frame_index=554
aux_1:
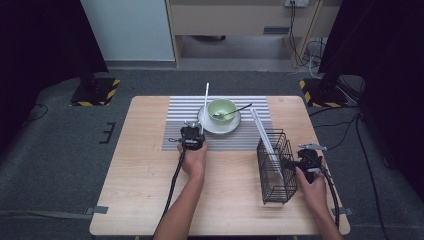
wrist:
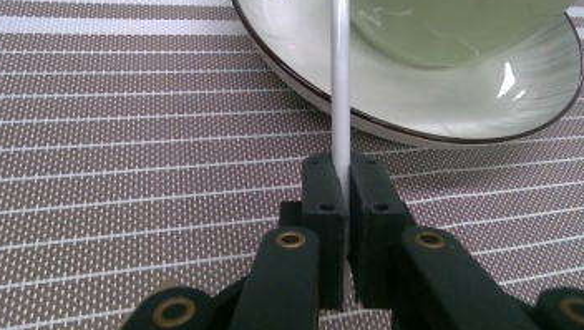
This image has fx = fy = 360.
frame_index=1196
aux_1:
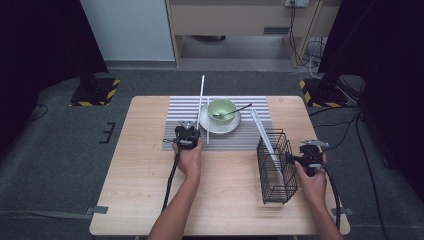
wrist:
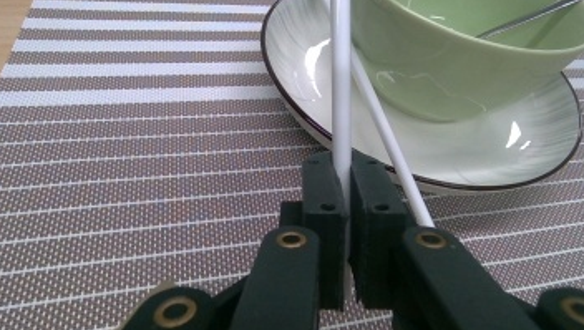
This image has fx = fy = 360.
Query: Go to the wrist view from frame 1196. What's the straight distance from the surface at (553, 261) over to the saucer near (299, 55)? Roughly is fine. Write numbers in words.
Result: Seven inches
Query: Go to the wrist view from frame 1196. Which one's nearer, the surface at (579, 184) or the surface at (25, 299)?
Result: The surface at (25, 299)
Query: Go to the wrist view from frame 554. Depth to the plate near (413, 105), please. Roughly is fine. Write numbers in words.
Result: Seven inches
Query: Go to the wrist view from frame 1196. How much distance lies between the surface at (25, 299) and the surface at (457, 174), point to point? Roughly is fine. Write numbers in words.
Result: Seven inches
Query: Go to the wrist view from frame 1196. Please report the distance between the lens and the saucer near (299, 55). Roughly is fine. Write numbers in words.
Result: Nine inches
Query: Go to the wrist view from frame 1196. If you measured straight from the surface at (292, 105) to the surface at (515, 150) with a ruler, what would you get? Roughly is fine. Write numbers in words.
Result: Five inches
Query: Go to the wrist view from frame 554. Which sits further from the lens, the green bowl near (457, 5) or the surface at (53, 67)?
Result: The surface at (53, 67)
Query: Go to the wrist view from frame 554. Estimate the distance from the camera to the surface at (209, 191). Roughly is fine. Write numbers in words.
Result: Five inches
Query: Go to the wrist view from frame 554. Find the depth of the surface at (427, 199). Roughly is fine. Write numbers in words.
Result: Six inches
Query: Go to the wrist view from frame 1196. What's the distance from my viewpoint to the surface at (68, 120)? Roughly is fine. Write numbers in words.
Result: Seven inches
